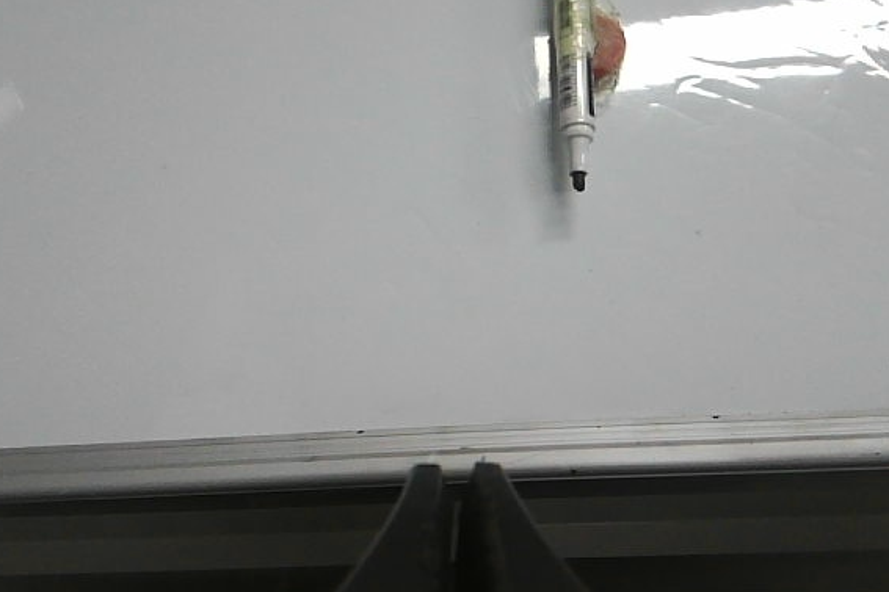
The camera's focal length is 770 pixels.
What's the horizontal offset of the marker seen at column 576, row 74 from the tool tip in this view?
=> right 5.2 cm
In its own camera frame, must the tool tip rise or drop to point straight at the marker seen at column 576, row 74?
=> up
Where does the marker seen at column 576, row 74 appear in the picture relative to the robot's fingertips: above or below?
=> above
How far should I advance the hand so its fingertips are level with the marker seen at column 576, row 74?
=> around 22.5 cm
